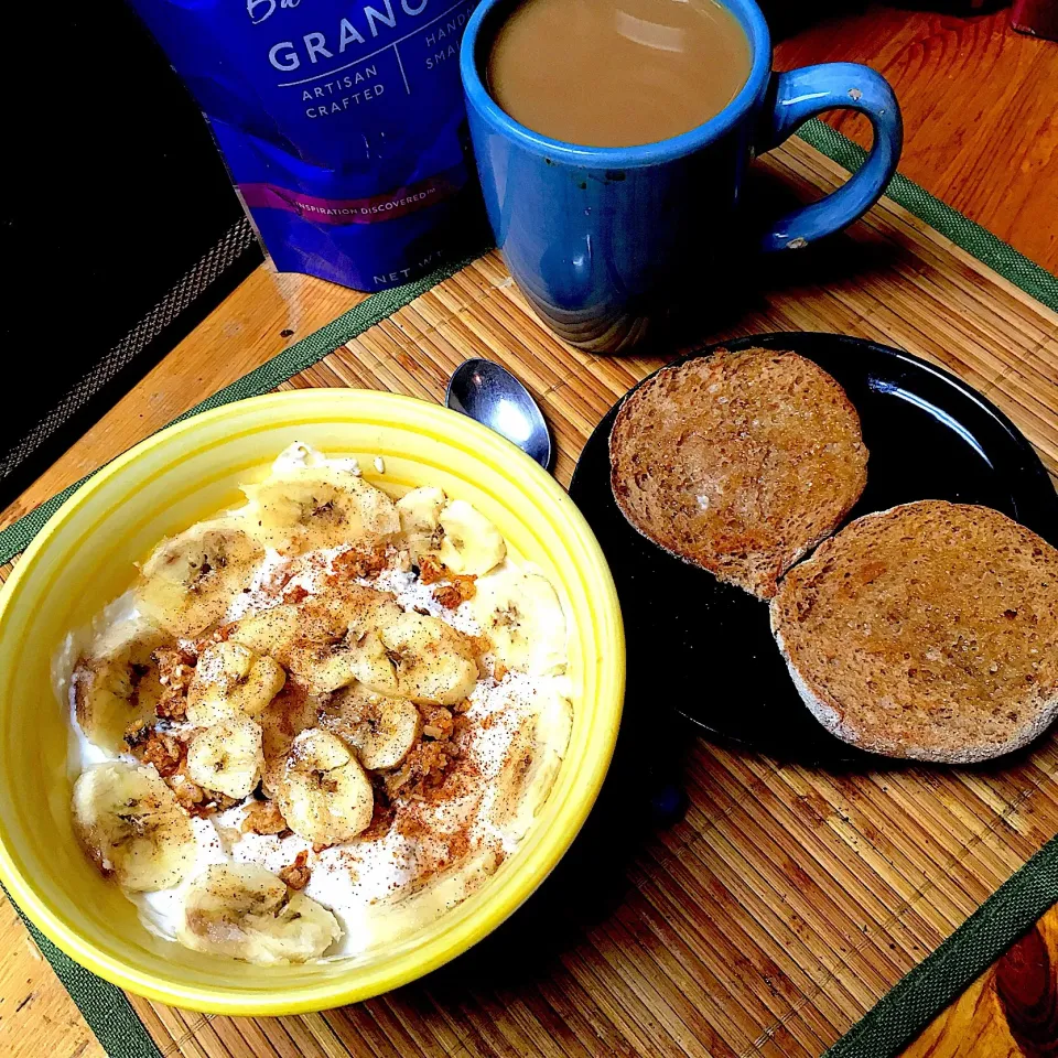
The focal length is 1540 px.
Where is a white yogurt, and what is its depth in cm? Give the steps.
Position in the image: (392, 857)
Opposite edges: (57, 659), (525, 827)
Apparent size = √((525 - 57)² + (827 - 659)²) = 497 px
Actual size ≈ 14.3 cm
Distance = focal length · actual size / apparent size = 1540 · 14.3 / 497 = 44.3 cm
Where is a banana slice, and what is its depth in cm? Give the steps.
Position in the image: (254, 918)
Opposite edges: (185, 903), (339, 936)
Apparent size = √((339 - 185)² + (936 - 903)²) = 157 px
Actual size ≈ 4.4 cm
Distance = focal length · actual size / apparent size = 1540 · 4.4 / 157 = 43.2 cm
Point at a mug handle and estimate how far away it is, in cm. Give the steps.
Position in the image: (810, 103)
Opposite edges: (812, 241), (845, 63)
Apparent size = √((845 - 812)² + (241 - 63)²) = 181 px
Actual size ≈ 5.6 cm
Distance = focal length · actual size / apparent size = 1540 · 5.6 / 181 = 47.6 cm
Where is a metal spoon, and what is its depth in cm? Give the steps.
Position in the image: (500, 406)
Opposite edges: (456, 368), (551, 450)
Apparent size = √((551 - 456)² + (450 - 368)²) = 125 px
Actual size ≈ 4.3 cm
Distance = focal length · actual size / apparent size = 1540 · 4.3 / 125 = 53.0 cm
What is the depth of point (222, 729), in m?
0.45
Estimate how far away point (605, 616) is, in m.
0.43
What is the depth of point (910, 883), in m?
0.46
